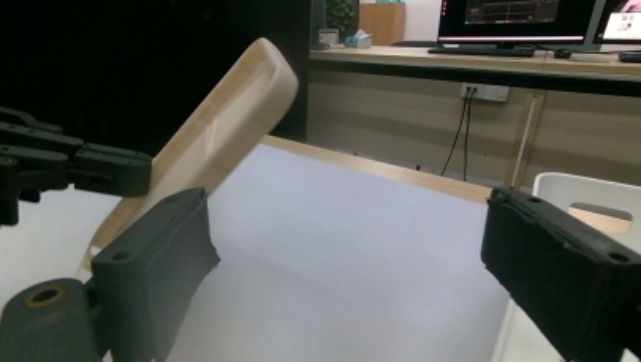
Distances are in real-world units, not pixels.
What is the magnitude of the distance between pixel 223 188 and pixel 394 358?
324mm

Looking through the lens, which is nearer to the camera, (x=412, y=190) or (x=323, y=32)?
(x=412, y=190)

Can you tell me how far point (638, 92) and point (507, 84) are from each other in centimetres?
29.2

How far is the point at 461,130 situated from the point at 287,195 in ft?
4.04

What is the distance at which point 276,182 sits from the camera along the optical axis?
493mm

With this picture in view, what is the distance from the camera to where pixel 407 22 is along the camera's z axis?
147.60 inches

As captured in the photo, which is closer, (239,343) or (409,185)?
(239,343)

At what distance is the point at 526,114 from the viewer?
1342 millimetres

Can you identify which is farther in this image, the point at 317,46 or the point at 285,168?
the point at 317,46

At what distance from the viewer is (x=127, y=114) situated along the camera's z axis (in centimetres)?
133.1

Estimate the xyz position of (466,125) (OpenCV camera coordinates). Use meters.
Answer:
(0.617, -0.235, 1.468)

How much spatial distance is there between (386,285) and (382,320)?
40 millimetres

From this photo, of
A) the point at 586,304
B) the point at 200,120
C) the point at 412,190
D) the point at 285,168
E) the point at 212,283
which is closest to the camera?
the point at 586,304

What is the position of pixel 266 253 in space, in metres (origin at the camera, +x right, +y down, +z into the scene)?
(-0.054, 0.073, 0.345)

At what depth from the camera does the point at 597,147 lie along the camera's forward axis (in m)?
1.26

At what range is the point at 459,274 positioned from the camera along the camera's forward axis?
0.32 m

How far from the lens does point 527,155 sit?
4.594 ft

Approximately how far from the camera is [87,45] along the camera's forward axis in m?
1.16

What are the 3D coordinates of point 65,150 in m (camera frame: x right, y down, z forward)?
(-0.148, -0.017, 0.195)

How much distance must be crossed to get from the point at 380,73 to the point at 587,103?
747mm

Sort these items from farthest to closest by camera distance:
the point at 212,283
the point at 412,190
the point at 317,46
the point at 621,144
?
1. the point at 317,46
2. the point at 621,144
3. the point at 412,190
4. the point at 212,283

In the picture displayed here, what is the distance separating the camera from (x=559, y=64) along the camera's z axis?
3.964 ft

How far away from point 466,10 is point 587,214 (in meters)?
1.51
